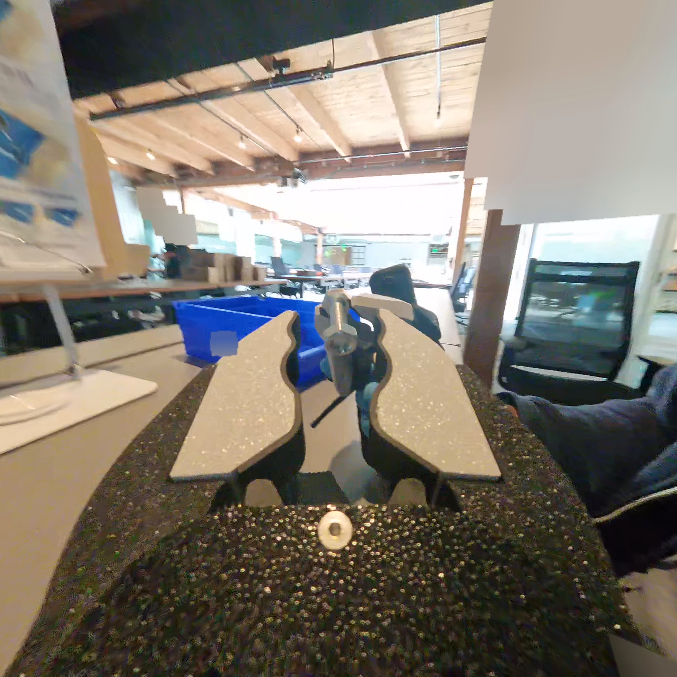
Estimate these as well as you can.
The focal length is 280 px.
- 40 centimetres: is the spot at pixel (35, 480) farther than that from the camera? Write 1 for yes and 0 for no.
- 0
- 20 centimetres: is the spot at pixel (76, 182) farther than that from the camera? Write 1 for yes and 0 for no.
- 1
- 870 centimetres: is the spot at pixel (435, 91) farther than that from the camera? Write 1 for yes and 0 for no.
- 0
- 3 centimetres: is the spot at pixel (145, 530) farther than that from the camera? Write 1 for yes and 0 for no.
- 1
